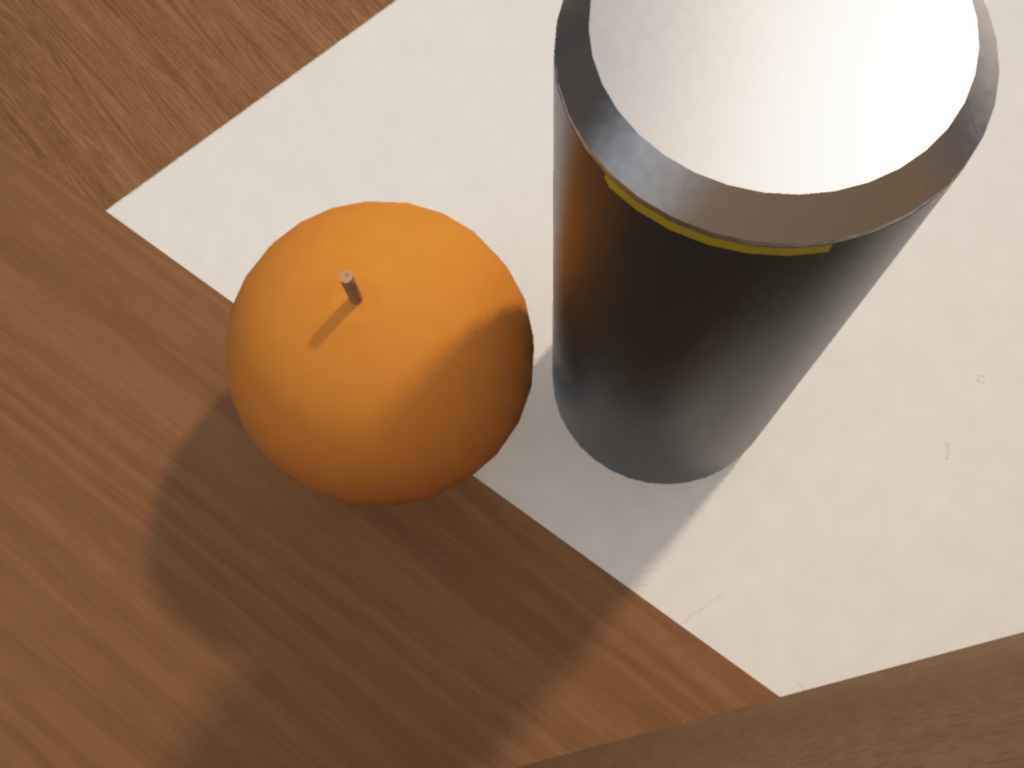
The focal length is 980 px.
- Tell me how far into the scene pixel column 716, row 34 sits, measured from the camera. [centimeters]
= 11.4
- Tell me how far into the scene the can seen at column 738, row 201 sits, measured from the camera. [centimeters]
= 10.8
- Tell me how far into the scene pixel column 712, row 215 sits, measured from the camera. [centimeters]
= 11.0
